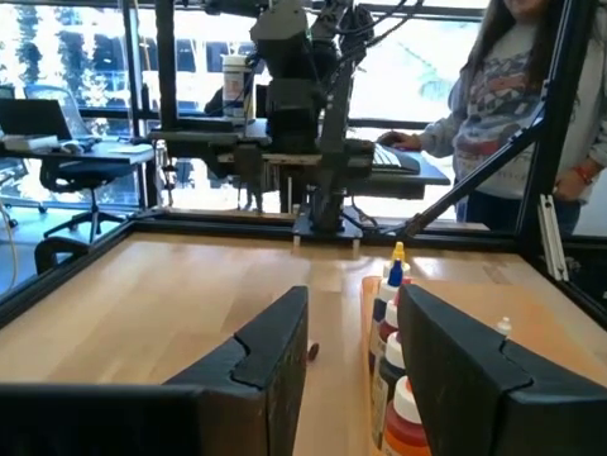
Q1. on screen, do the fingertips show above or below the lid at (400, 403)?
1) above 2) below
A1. 1

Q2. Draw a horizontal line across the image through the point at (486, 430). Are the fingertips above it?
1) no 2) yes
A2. 2

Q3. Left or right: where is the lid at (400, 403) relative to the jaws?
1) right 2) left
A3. 1

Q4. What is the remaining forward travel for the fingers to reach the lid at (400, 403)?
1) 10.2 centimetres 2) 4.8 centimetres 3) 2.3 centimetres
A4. 1

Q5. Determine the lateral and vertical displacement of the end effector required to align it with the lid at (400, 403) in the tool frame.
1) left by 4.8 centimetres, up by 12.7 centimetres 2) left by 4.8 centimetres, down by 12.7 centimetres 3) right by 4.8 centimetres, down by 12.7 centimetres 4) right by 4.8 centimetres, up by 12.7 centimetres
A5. 3

